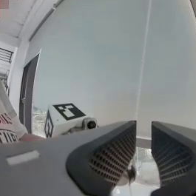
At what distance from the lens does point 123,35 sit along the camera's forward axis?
474mm

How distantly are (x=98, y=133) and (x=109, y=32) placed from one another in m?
0.594

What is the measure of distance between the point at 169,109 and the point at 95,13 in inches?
29.63

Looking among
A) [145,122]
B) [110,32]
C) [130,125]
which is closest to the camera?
[130,125]

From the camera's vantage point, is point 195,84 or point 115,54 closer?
point 195,84

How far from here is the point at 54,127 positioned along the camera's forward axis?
0.200 m

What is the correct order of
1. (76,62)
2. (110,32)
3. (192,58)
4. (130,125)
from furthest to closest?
(76,62), (110,32), (192,58), (130,125)

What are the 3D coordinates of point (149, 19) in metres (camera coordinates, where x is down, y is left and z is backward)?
(-0.337, -0.198, -0.366)

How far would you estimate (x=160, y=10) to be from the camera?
1.059 feet

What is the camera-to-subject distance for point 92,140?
0.269ft

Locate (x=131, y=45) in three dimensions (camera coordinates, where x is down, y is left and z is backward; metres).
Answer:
(-0.229, -0.135, -0.439)

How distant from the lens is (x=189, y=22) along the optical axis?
0.240m

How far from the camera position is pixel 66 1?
3.860 ft

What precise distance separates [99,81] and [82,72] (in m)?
0.174

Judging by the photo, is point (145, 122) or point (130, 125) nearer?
point (130, 125)

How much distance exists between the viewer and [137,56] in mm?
416

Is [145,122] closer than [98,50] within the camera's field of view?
Yes

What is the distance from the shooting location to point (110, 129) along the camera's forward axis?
0.097 meters

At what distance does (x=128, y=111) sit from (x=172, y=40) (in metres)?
0.335

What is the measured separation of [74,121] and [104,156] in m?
0.149

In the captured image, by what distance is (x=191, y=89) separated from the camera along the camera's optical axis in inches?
10.72

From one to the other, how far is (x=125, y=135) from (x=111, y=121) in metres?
0.444

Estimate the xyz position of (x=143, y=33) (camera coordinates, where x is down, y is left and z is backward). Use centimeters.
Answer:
(-27.1, -17.6, -39.2)
